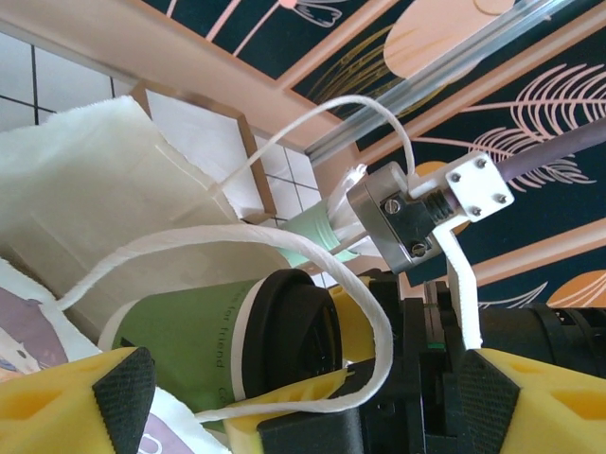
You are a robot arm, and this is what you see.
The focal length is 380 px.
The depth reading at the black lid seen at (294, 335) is 16 centimeters.
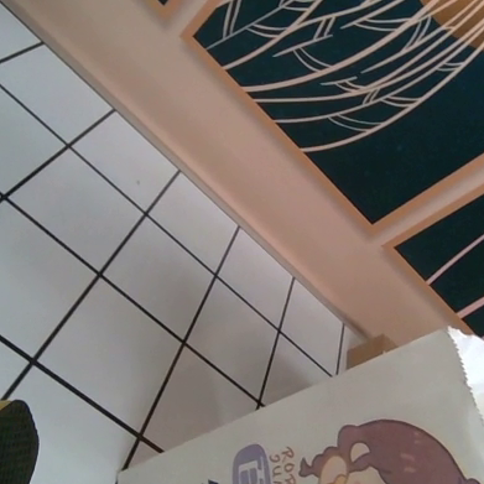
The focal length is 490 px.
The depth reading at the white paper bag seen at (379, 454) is 20 centimeters.
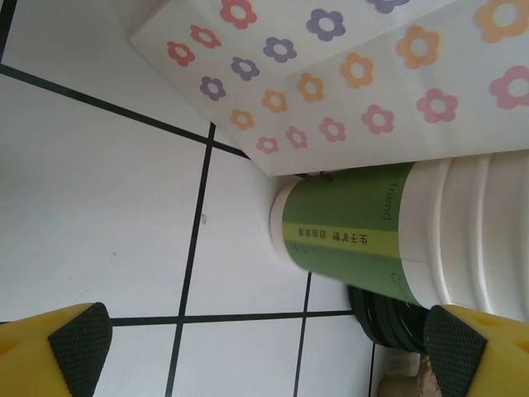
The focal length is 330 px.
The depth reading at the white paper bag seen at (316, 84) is 14 centimeters.
